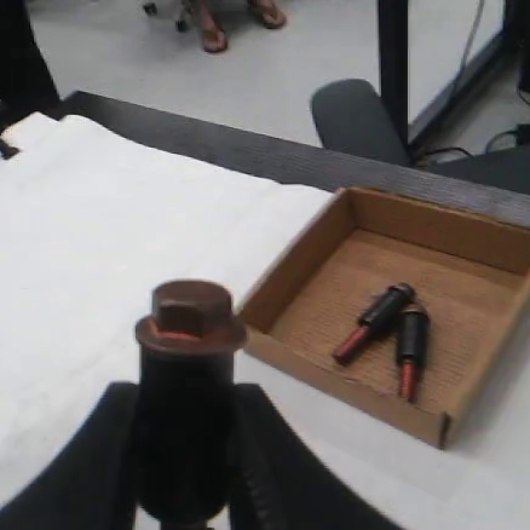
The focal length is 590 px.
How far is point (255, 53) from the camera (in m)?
2.400
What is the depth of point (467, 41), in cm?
200.3
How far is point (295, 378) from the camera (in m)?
0.408
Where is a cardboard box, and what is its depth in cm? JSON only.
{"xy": [473, 266], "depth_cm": 43.2}
